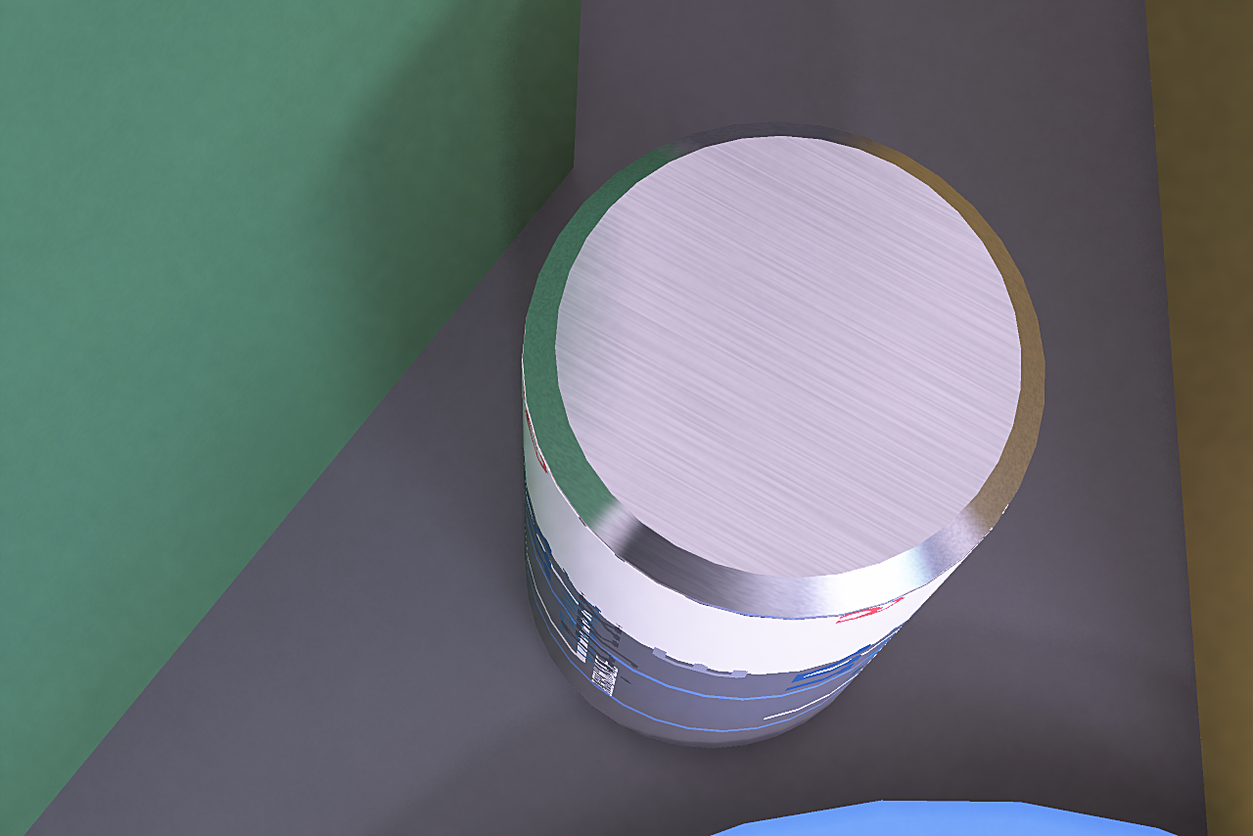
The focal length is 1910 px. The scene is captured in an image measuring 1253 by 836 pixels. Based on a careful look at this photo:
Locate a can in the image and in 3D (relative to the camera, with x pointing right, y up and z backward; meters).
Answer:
(764, 423), at (0.017, -0.001, -0.233)

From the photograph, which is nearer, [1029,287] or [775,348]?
[775,348]

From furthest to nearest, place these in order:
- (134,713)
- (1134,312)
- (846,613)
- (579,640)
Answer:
(1134,312) > (134,713) > (579,640) > (846,613)

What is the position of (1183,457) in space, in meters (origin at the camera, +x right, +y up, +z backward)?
(0.105, -0.007, -0.362)

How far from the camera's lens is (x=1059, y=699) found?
0.348 meters

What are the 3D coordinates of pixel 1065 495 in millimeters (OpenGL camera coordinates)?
(83, -15, -360)

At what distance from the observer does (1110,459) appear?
0.363m

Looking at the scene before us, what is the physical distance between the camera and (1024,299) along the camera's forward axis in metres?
0.243

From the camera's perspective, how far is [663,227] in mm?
241

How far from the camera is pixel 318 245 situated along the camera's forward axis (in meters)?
0.279

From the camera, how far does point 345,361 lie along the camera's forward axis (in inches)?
12.79

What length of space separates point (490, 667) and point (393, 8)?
13.8 cm

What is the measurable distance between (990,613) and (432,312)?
0.117 meters

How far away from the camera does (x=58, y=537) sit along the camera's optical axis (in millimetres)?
261

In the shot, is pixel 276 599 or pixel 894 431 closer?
pixel 894 431

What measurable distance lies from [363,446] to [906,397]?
0.148 meters

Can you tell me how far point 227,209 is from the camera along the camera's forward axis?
24.2cm

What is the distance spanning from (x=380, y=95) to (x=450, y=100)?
27 millimetres
